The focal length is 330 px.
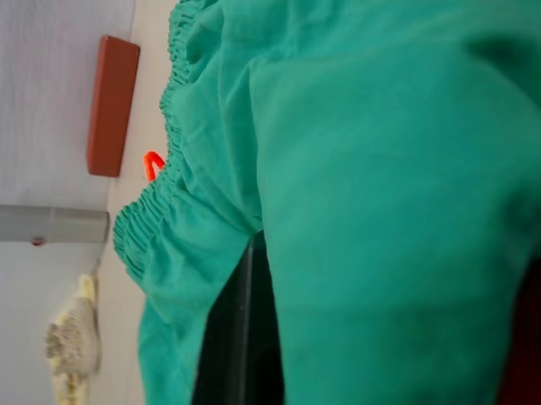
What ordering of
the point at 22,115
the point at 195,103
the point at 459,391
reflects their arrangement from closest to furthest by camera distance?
the point at 459,391, the point at 195,103, the point at 22,115

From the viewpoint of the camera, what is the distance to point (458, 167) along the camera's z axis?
6.9 centimetres

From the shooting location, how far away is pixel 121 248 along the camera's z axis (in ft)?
0.47

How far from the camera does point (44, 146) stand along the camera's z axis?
0.65 m

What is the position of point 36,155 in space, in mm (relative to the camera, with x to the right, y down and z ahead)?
(-461, -86, 645)

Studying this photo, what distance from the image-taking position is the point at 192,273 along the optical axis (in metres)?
0.11

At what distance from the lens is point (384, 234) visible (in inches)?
2.67

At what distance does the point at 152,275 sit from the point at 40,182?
68.8 cm

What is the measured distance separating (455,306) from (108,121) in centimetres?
62.7

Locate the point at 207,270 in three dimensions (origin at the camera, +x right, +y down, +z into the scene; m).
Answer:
(-0.021, 0.024, 0.112)

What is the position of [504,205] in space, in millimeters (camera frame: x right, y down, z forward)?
(46, 1, 65)

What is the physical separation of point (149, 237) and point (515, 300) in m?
0.12

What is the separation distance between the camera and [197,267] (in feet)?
0.37

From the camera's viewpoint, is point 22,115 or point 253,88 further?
point 22,115

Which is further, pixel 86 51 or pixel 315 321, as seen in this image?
pixel 86 51

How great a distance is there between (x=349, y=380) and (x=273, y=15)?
0.299 feet

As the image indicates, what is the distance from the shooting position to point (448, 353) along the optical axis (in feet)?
0.20

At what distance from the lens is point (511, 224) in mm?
65

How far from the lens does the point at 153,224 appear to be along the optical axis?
0.443 ft

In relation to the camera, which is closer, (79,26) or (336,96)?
(336,96)

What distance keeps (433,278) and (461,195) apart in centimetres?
1.8

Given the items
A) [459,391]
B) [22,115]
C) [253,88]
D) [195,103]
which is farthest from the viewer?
[22,115]

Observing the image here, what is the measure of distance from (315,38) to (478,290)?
0.07m
